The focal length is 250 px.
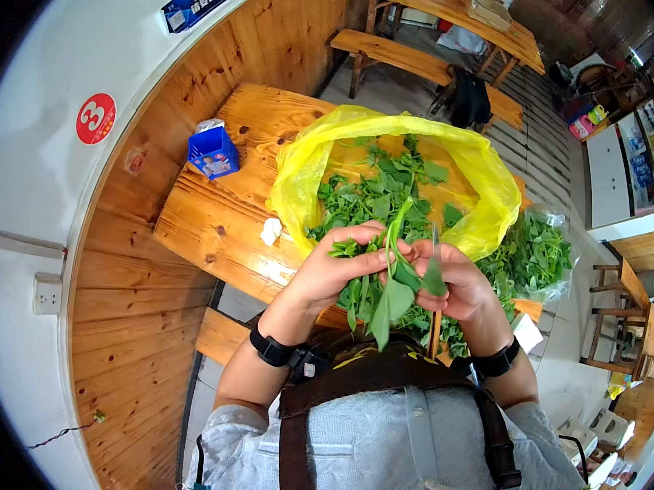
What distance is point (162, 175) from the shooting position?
58.4 centimetres

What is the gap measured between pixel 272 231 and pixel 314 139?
23.6 centimetres

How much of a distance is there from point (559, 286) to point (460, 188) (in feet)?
1.262

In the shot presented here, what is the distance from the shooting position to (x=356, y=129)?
461mm

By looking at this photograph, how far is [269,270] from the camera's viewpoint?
603 millimetres

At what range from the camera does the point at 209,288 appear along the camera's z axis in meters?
1.129

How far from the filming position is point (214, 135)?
21.88 inches

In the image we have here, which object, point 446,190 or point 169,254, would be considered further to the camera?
point 169,254

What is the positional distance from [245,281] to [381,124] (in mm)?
474

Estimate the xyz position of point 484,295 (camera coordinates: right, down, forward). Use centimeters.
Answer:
(18.9, 6.2, 25.7)

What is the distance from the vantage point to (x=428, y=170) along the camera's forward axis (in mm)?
627

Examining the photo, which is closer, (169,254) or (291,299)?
(291,299)

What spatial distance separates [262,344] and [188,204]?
512 mm

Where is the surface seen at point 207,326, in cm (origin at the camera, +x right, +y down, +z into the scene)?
(-49.6, 32.9, 90.9)

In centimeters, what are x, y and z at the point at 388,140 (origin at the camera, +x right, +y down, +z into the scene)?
(16.5, -28.9, 63.9)

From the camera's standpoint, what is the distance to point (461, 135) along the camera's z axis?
1.439 ft

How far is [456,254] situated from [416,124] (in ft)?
1.021

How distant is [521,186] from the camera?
0.913 m

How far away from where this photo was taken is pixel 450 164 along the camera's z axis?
2.063ft

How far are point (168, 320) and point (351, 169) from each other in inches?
35.57

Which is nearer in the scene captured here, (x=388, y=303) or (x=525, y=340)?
(x=388, y=303)

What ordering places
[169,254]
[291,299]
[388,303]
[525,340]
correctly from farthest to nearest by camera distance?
[169,254] → [525,340] → [291,299] → [388,303]

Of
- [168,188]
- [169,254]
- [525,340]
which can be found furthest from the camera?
[169,254]
